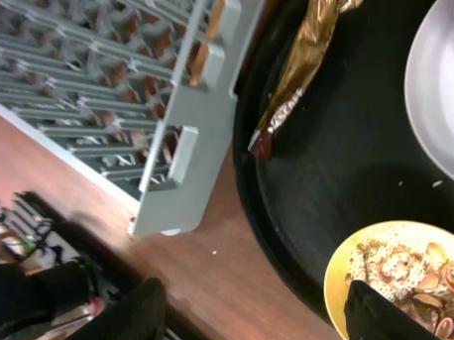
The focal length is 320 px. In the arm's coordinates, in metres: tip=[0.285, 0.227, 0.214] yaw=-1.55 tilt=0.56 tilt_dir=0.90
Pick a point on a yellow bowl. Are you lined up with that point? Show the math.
Yellow bowl: at (419, 233)
Going straight down, the gripper lands at: (360, 199)
Gap right in the image ≈ 0.049 m
Gap up in the image ≈ -0.024 m
Image right, in the arm's axes = (cos(yaw), sin(yaw)) = (cos(-1.55), sin(-1.55)) = (0.021, -1.000)
Image up, in the arm's axes = (-sin(yaw), cos(yaw)) = (1.000, 0.021)
Move = gap right * image right + gap up * image up = 0.049 * (0.021, -1.000) + (-0.024) * (1.000, 0.021) = (-0.023, -0.050) m
New position = tip + move = (0.285, 0.227) + (-0.023, -0.050) = (0.262, 0.177) m
Distance to move = sqrt((-0.023)^2 + (-0.050)^2) = 0.055 m
Lined up (within 0.02 m)? 0.055 >= 0.02, so no
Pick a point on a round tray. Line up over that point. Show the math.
Round tray: at (349, 177)
Going straight down, the gripper lands at: (360, 199)
Gap right in the image ≈ -0.011 m
Gap up in the image ≈ 0.018 m
Image right, in the arm's axes = (cos(yaw), sin(yaw)) = (cos(-1.55), sin(-1.55)) = (0.021, -1.000)
Image up, in the arm's axes = (-sin(yaw), cos(yaw)) = (1.000, 0.021)
Move = gap right * image right + gap up * image up = -0.011 * (0.021, -1.000) + 0.018 * (1.000, 0.021) = (0.018, 0.011) m
New position = tip + move = (0.285, 0.227) + (0.018, 0.011) = (0.303, 0.238) m
Distance to move = sqrt(0.018^2 + 0.011^2) = 0.021 m
Already lined up (within 0.02 m)? 0.021 >= 0.02, so no
